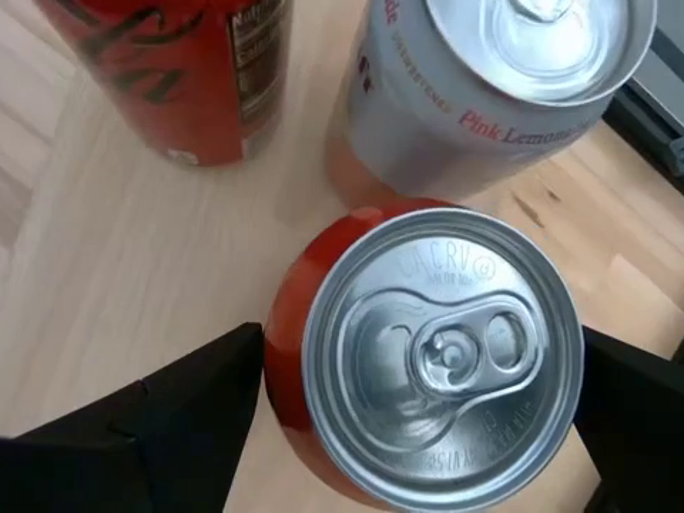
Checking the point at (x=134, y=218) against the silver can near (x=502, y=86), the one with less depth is the silver can near (x=502, y=86).
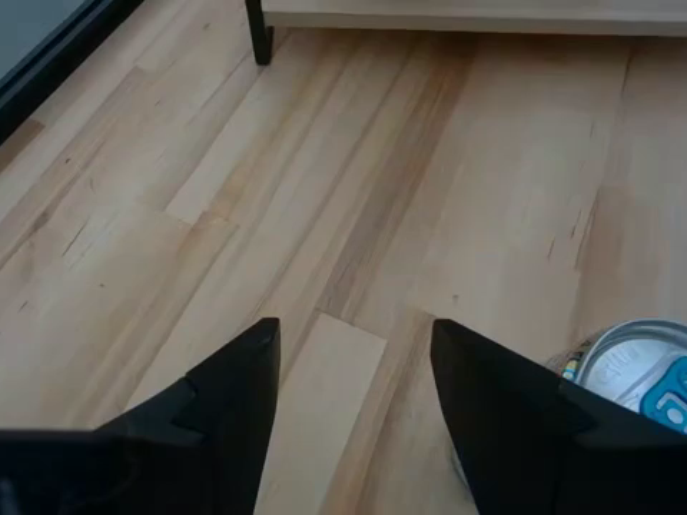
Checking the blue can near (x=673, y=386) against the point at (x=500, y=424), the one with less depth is the point at (x=500, y=424).
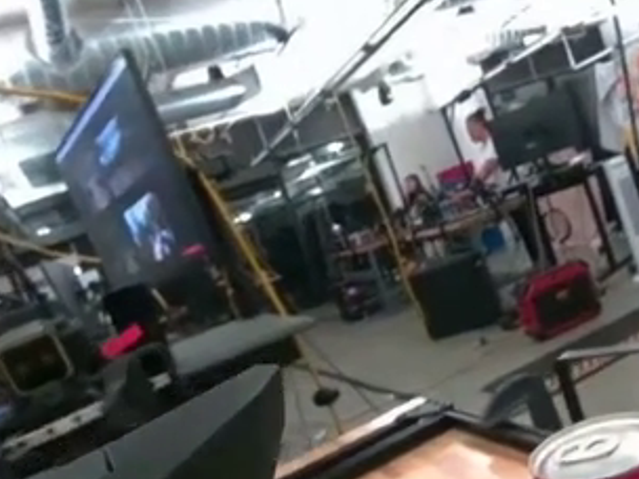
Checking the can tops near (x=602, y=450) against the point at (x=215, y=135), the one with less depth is the can tops near (x=602, y=450).
